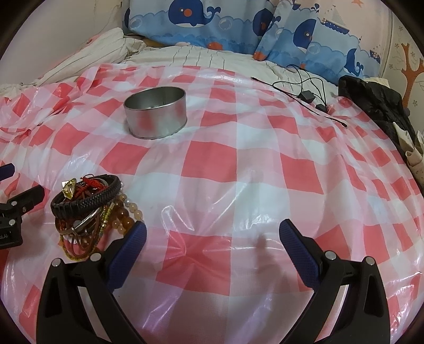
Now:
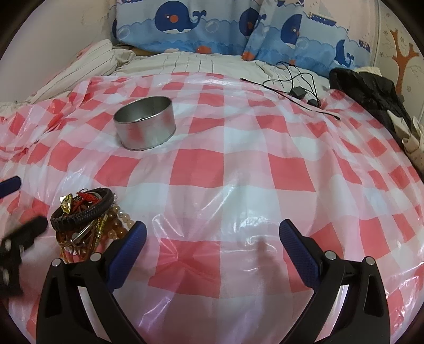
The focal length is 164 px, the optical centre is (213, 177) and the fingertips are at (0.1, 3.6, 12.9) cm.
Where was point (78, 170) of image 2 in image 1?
[82, 154]
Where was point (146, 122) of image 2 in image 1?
[158, 111]
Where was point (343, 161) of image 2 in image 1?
[350, 167]
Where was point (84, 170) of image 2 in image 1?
[89, 155]
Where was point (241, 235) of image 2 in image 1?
[252, 232]
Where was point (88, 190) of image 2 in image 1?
[94, 176]
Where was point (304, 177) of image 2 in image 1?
[313, 179]
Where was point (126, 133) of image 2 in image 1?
[136, 120]
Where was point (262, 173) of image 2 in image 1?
[274, 172]
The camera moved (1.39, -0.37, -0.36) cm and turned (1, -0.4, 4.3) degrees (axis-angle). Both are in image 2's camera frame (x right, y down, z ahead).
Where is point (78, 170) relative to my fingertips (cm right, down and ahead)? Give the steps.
Match in image 1: (82, 154)
Lens distortion: too large to triangulate
Depth by eye ≈ 16.7 cm
Right of the camera ≈ -18.5 cm
Down from the camera ≈ -1.0 cm
From the fingertips = (right, down, depth) − fingertips = (-18.5, -1.0, 16.7) − (0.1, 3.6, 12.9) = (-18.6, -4.6, 3.8) cm
Is that point where the fingertips would close? no
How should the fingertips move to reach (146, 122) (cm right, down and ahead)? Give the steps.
Match in image 1: (158, 111)
Lens distortion: too large to triangulate
Depth by eye ≈ 19.9 cm
Right of the camera ≈ -9.0 cm
Down from the camera ≈ -7.4 cm
From the fingertips = (right, down, depth) − fingertips = (-9.0, -7.4, 19.9) − (0.1, 3.6, 12.9) = (-9.1, -11.0, 7.0) cm
Is that point where the fingertips would close? no
